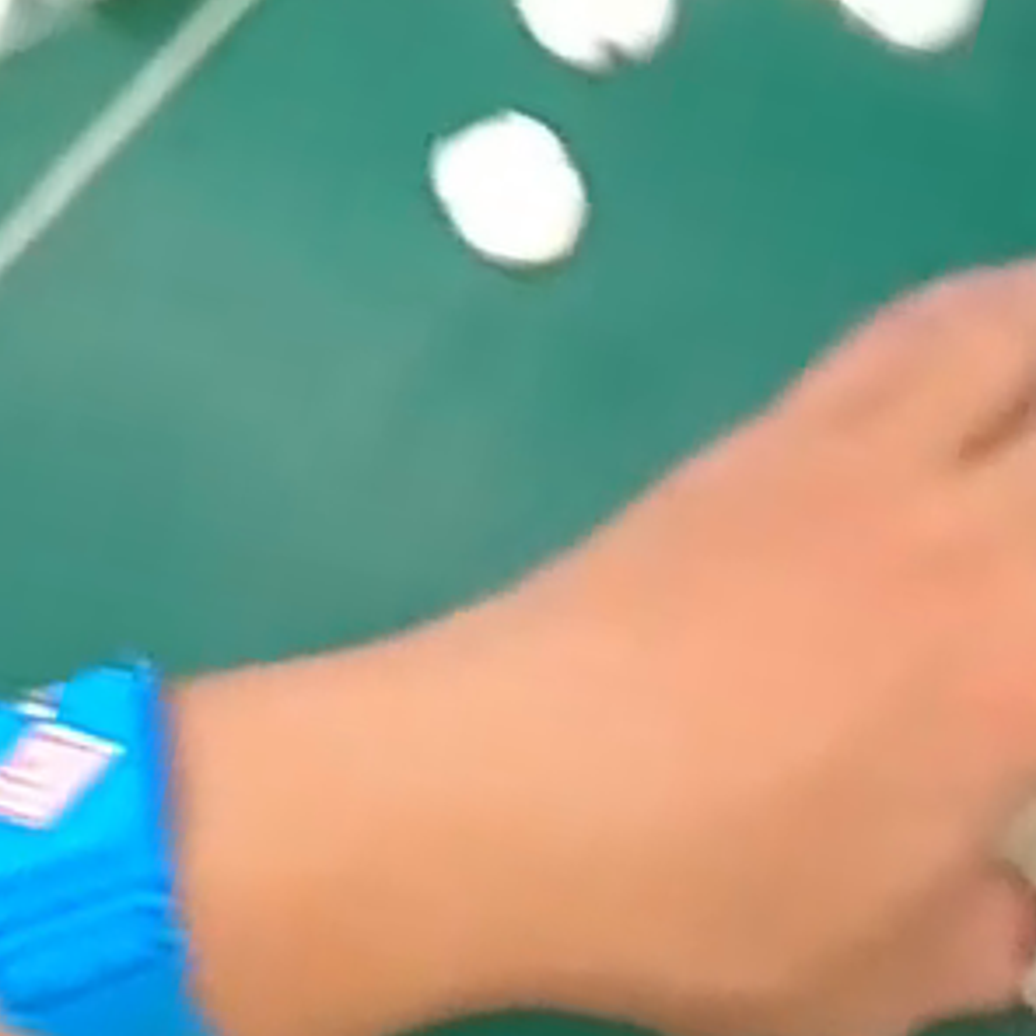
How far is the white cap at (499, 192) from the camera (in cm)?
41.6
